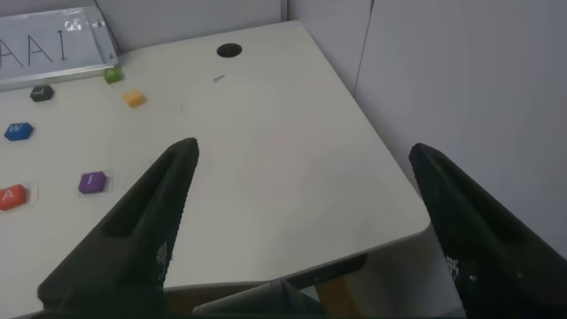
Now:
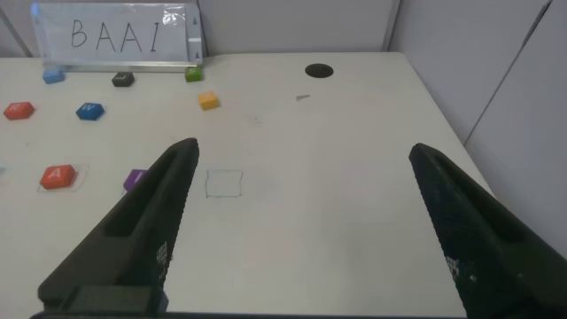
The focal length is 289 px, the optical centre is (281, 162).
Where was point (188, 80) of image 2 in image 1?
[108, 82]
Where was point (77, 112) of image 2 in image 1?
[6, 135]
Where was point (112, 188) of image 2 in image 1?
[69, 194]
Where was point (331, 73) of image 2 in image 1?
[240, 50]
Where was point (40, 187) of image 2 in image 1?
out of view
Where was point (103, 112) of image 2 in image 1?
[32, 129]
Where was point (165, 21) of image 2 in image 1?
[68, 28]
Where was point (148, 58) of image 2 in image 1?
[61, 67]
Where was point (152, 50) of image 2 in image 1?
[64, 59]
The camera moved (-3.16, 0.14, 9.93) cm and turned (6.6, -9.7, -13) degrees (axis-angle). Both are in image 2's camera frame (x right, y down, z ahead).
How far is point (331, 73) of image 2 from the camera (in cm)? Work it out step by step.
In image 1: (240, 50)
Lens distortion: small
Without the rotation = (240, 50) rotated by (-6.6, 9.7, 13) degrees = (311, 86)
Disparity in x = 311 - 331 = -20 px
Pixels from centre = 311 - 281 = 30 px
Depth = (focal length × move right - pixels from centre × move ahead) / disparity = (289 × (-3.16) - 30 × 9.93) / (-20) = (-913.24 - 297.9) / (-20) = -1211.14 / (-20) = 60.6 cm
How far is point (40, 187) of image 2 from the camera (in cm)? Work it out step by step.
In image 1: out of view, so can't triangulate
Estimated depth ≈ 39.1 cm
